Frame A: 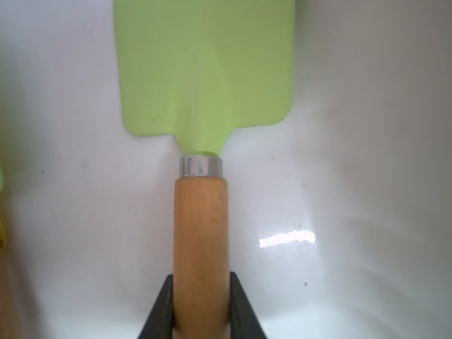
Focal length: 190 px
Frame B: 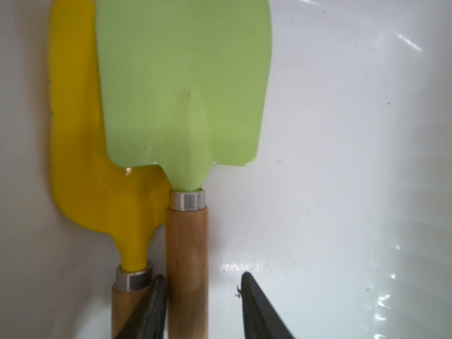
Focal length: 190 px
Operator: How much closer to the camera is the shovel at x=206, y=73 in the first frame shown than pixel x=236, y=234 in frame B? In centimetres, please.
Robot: 4.0 centimeters
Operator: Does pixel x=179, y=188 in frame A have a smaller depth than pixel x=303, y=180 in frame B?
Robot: yes
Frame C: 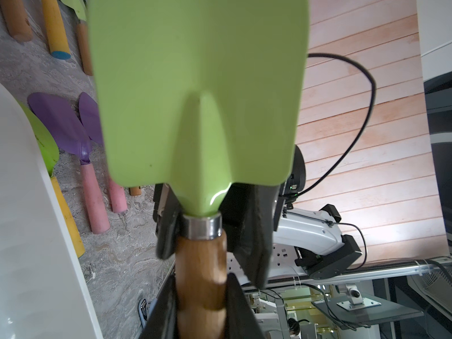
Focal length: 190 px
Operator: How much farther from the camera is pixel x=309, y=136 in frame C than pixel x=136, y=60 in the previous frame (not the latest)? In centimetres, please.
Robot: 68.5 centimeters
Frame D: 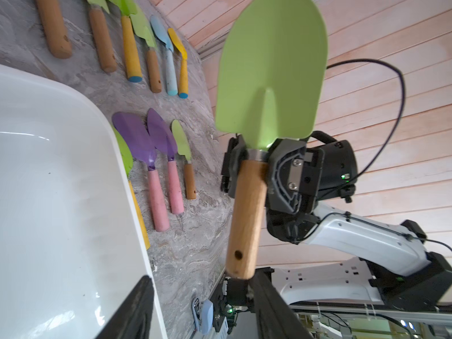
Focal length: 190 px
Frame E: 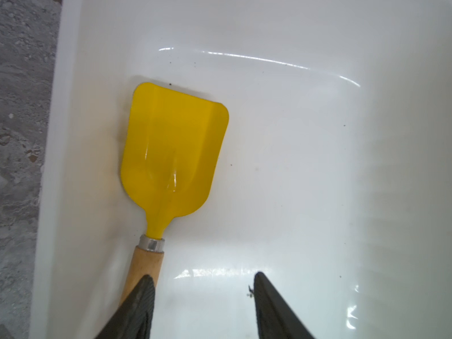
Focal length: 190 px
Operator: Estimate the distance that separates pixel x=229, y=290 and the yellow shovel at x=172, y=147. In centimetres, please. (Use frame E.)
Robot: about 11.8 centimeters
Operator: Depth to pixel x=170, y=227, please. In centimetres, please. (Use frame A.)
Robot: about 9.0 centimeters
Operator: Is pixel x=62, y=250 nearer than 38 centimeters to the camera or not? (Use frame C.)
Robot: yes
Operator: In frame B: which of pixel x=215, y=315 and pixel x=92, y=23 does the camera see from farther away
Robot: pixel x=215, y=315
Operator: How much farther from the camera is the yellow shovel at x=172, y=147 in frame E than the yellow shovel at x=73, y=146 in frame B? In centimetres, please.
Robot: 5.3 centimeters
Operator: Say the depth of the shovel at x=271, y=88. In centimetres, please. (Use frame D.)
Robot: about 14.1 centimeters
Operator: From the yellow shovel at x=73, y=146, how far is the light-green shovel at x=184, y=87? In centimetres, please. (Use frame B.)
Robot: about 5.2 centimeters
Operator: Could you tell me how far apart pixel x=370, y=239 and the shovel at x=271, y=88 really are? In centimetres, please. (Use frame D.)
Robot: about 29.5 centimeters
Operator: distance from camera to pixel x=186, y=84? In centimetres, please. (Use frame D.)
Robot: about 50.1 centimeters
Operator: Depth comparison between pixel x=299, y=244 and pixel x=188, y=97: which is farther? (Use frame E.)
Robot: pixel x=299, y=244
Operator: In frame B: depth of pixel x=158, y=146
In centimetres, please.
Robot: about 7.9 centimeters
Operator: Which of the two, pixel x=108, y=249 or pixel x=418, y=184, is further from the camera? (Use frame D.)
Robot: pixel x=418, y=184
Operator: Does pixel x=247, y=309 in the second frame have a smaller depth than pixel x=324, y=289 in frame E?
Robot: yes
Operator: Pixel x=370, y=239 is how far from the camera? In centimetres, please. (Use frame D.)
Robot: about 31.5 centimeters
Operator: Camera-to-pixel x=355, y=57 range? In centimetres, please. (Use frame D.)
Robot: about 66.9 centimeters
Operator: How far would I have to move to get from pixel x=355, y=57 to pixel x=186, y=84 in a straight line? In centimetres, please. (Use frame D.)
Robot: about 55.4 centimeters
